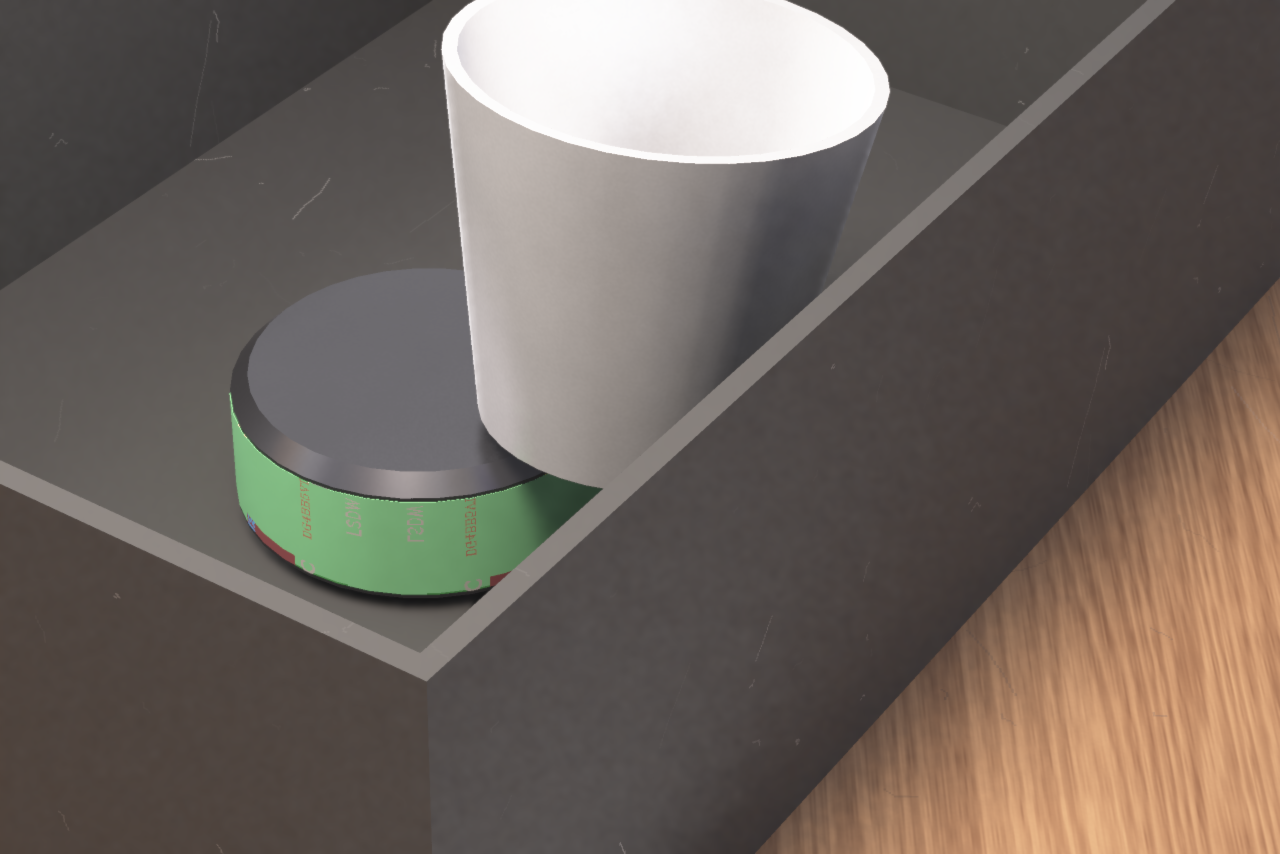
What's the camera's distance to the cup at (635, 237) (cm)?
~61.8 cm
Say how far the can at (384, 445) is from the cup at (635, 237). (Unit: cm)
~9.1 cm
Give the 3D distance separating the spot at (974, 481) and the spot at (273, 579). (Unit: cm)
~15.4 cm
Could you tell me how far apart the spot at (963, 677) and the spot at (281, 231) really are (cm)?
~22.8 cm
